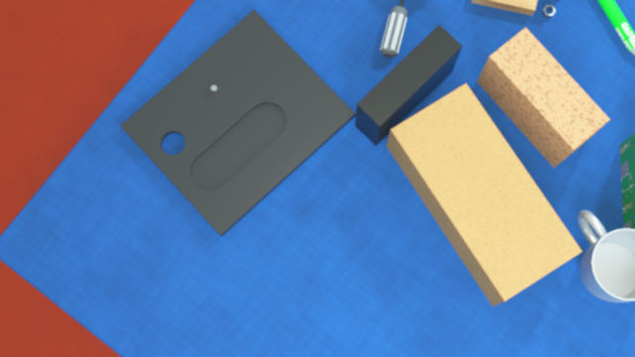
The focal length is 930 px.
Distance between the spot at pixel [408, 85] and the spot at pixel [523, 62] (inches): 4.8
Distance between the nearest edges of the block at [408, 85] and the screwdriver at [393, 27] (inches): 0.9
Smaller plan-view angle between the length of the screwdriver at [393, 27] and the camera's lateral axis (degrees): 75
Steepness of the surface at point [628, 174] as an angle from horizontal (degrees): 90
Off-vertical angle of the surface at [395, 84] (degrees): 90
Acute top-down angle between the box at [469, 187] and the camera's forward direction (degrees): 27
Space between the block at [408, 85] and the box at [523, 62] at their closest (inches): 1.2
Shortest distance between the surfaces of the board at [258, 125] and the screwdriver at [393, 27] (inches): 2.7
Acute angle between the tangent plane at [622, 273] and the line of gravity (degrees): 90
